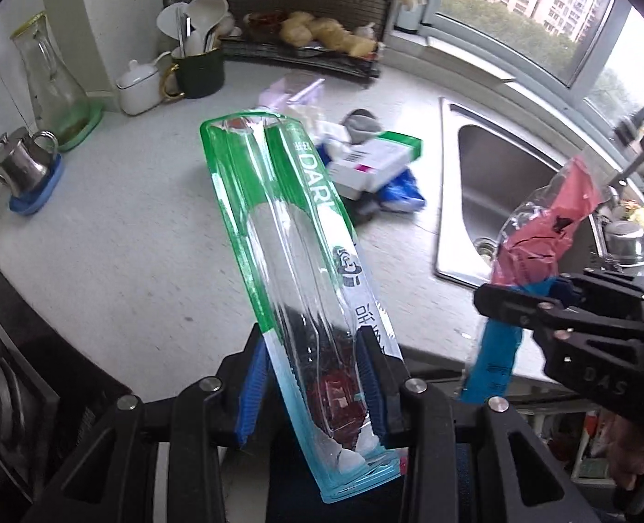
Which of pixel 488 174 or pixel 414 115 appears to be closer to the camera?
pixel 414 115

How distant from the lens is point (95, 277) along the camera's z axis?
24.2 centimetres

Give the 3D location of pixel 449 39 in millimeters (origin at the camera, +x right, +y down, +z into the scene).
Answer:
(305, -513, 457)

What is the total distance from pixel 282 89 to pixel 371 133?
141 millimetres

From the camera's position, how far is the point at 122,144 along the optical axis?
0.327 m

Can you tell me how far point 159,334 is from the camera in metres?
0.231

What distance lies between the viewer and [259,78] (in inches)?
16.48

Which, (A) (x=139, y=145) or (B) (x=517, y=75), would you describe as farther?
(B) (x=517, y=75)

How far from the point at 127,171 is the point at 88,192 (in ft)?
0.225

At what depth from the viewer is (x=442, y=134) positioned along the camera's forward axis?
403 millimetres

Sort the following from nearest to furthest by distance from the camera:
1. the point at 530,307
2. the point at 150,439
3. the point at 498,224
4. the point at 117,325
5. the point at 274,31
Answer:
the point at 150,439 → the point at 530,307 → the point at 117,325 → the point at 274,31 → the point at 498,224

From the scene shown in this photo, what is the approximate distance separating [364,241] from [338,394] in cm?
20.3

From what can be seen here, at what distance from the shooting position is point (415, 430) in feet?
0.204

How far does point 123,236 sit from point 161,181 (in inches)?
3.38

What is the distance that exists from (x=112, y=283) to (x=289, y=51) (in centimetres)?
46.1

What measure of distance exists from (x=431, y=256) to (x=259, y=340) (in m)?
0.248

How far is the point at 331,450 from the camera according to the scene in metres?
0.106

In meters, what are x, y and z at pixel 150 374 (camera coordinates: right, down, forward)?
(-0.158, 0.106, 0.213)

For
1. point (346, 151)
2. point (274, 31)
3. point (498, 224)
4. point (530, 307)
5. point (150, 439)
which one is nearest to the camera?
point (150, 439)

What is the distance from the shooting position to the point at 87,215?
271mm

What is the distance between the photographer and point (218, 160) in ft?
0.403

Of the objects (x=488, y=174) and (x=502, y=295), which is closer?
(x=502, y=295)

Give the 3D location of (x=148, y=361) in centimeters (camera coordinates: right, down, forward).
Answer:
(-16.2, 9.5, 21.8)
